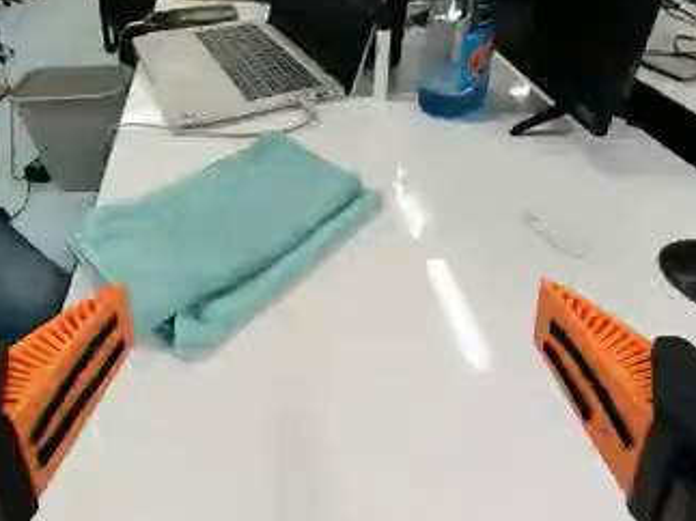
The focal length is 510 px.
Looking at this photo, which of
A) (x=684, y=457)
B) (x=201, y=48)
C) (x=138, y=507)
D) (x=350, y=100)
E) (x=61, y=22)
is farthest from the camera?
(x=61, y=22)

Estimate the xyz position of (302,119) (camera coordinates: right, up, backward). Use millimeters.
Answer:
(-54, 170, -601)

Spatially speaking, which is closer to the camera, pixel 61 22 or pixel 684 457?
pixel 684 457

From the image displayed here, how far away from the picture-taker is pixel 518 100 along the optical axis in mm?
650

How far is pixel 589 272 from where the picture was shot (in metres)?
0.42

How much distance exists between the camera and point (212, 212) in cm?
43.2

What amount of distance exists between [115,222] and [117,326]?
10.33 inches

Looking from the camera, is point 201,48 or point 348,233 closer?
point 348,233

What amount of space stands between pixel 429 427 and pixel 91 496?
188 millimetres

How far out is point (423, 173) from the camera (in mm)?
523

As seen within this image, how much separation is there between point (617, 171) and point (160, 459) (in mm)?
491

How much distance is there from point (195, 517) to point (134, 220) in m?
0.23

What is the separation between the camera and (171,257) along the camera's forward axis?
0.39 meters

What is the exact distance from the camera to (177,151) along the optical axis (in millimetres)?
537

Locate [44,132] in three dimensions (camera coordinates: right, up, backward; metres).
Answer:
(-0.980, 0.412, -1.581)

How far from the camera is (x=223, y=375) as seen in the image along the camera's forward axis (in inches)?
13.50

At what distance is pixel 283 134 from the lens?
0.57 m
